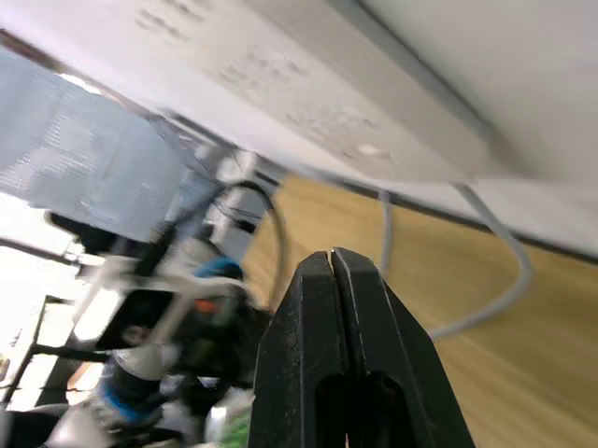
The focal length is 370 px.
How far from the camera would you say the surface at (574,81) is? Use centimeters. Return JSON.
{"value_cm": 12}
Let me know the depth of the surface at (434,53). Use centimeters. Return JSON.
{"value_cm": 13}
In this picture, how far from the camera is the surface at (514,370)? Use centimeters. Return JSON.
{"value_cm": 27}
What depth does the camera see the surface at (493,405) at? Use centimeters. Return JSON.
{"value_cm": 28}
Say how far the surface at (113,326) is from the surface at (364,221). Use centimeters. Return JSON.
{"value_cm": 33}
How far away does the surface at (267,338) sit from the point where this was shot? Use centimeters. Return JSON.
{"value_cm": 7}
Straight-line distance, the surface at (514,370) to the surface at (267,338)? Use centimeters. Return JSON.
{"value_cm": 28}
Estimate depth: the surface at (364,221). Use centimeters. Return JSON.
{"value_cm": 47}
